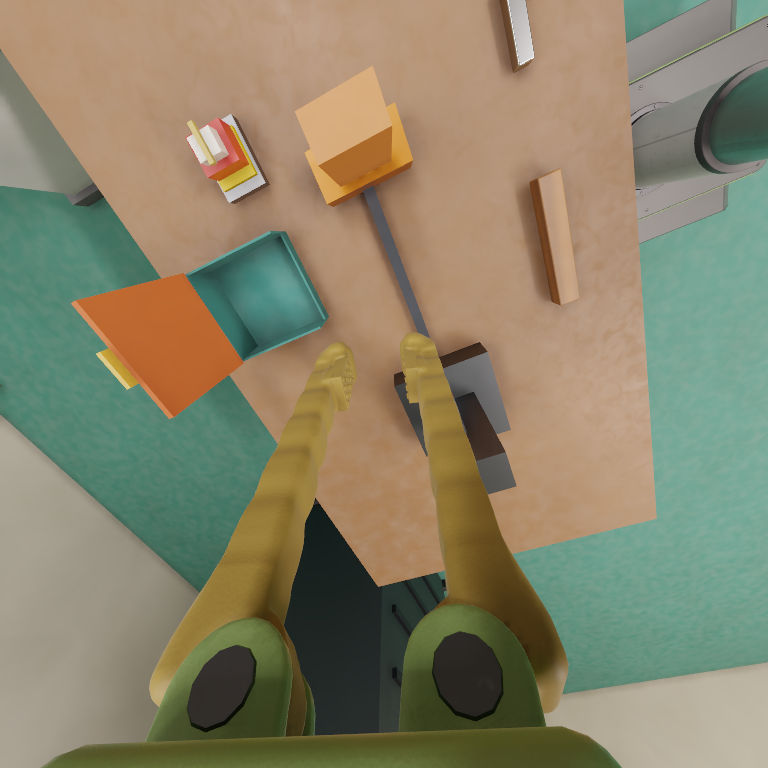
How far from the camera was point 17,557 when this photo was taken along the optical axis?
1.37 meters

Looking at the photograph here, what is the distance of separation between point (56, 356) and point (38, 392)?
0.801 feet

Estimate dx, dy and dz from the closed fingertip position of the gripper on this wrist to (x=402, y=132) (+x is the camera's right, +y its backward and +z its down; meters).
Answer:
(0.026, -0.197, -0.288)

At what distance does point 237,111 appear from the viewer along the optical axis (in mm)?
403

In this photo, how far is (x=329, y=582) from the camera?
3.952 ft

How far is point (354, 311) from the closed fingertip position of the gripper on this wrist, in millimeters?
361

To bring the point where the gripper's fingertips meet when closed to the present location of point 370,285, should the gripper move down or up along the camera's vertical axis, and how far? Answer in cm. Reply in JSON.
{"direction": "up", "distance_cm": 14.5}

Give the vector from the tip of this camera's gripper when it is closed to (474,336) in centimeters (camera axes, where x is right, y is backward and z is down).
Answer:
(15.9, -35.7, -6.8)

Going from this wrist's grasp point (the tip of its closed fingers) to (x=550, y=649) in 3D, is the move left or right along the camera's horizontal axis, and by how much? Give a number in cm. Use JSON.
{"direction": "right", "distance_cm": 2.8}

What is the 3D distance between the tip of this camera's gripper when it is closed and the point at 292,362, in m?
0.42

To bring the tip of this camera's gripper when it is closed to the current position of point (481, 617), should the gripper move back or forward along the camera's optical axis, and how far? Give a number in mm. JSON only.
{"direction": "back", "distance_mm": 125}

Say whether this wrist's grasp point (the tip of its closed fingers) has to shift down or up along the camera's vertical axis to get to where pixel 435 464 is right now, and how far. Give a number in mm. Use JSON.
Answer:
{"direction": "down", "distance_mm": 35}

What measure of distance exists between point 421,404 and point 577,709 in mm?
3916

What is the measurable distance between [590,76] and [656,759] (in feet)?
12.85

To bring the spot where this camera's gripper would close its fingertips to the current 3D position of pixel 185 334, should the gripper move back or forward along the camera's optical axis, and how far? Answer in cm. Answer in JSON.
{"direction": "forward", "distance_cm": 22.7}

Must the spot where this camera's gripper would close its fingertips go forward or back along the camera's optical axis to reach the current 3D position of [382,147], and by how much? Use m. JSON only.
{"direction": "forward", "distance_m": 0.134}

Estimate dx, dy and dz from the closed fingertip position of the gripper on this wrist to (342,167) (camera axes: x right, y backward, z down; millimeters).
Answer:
(-38, -138, -204)

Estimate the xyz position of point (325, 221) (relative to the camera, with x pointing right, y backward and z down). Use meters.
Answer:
(-0.086, -0.457, -0.240)

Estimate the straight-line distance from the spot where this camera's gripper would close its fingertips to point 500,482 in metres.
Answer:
0.31

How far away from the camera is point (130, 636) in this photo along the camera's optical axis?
1.65 meters
